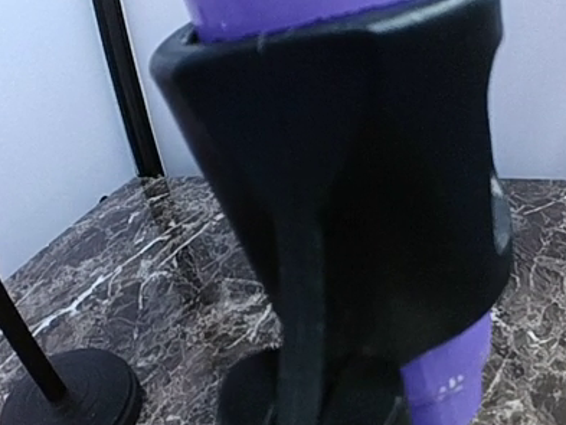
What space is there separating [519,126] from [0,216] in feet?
2.08

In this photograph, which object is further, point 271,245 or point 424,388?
point 424,388

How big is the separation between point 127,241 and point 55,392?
0.26 m

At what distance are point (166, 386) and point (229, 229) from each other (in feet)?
0.70

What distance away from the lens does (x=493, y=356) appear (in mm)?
283

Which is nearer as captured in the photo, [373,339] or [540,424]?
[373,339]

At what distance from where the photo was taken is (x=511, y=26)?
1.575 feet

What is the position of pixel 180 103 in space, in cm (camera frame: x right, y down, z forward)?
(-1.2, -1.2, 5.5)

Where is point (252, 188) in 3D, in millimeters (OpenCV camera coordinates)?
(-3, -3, 55)

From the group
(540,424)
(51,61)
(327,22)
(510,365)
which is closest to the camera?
(327,22)

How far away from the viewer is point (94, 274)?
0.48m

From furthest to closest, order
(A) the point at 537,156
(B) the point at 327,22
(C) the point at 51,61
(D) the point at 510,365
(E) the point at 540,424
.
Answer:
(C) the point at 51,61 → (A) the point at 537,156 → (D) the point at 510,365 → (E) the point at 540,424 → (B) the point at 327,22

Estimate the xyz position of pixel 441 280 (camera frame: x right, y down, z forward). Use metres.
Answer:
(0.020, 0.008, 0.059)

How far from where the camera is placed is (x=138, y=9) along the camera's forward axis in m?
0.67

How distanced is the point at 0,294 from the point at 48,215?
1.259ft

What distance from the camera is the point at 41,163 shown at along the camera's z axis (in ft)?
1.97

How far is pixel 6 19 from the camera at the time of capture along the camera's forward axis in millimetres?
526

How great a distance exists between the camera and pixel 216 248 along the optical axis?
1.574 feet

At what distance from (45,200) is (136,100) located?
0.706 feet

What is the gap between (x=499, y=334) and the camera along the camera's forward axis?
30.0cm

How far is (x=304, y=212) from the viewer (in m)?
0.05

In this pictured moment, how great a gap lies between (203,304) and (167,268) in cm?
8.2
